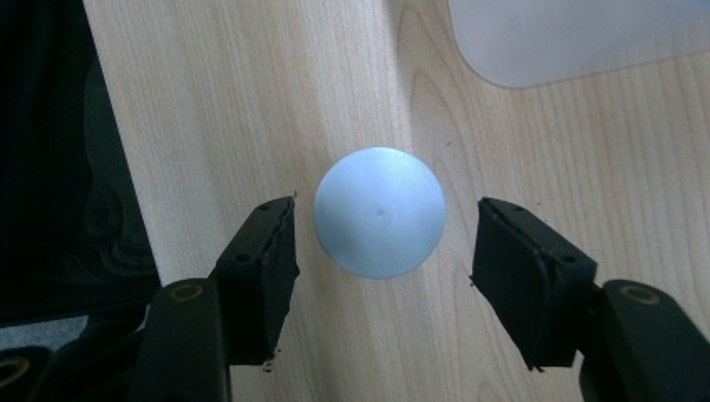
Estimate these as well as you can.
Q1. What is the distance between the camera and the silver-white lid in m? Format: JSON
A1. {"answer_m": 0.108}

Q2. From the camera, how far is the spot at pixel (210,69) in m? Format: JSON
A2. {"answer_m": 0.156}

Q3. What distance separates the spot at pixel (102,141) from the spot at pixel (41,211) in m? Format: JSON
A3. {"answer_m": 0.063}

